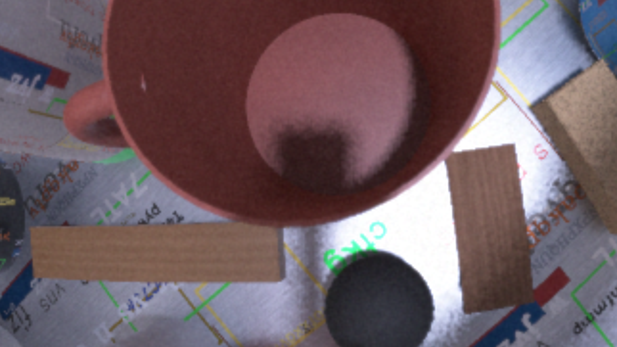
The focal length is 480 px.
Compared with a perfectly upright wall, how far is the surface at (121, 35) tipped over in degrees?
1 deg
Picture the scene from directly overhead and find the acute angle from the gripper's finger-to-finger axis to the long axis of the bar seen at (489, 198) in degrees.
83 deg
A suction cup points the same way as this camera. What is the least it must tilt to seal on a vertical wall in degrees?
81 deg
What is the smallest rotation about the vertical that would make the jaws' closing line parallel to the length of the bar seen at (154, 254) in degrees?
3 deg
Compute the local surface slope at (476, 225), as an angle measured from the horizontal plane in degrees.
0 deg
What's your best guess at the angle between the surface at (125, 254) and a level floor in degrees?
0 deg
